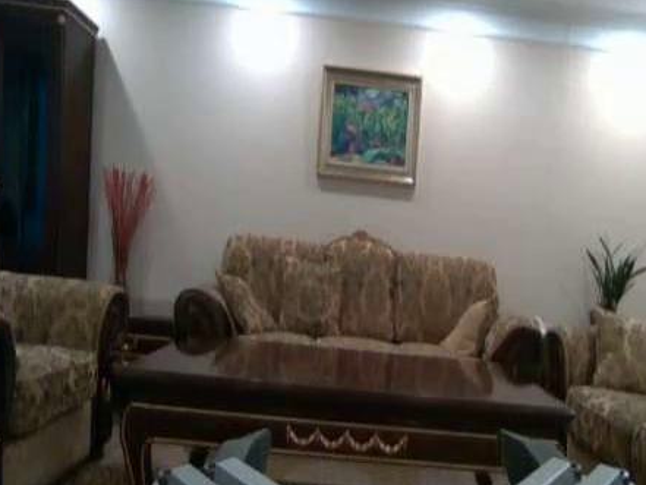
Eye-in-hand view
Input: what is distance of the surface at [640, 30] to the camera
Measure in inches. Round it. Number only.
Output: 143
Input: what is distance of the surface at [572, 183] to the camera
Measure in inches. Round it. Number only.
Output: 143
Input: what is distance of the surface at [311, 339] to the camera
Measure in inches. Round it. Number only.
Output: 124
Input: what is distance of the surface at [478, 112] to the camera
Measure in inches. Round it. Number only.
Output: 146
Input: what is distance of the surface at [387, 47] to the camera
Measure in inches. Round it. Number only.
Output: 149
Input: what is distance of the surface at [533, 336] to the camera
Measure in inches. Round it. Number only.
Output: 108
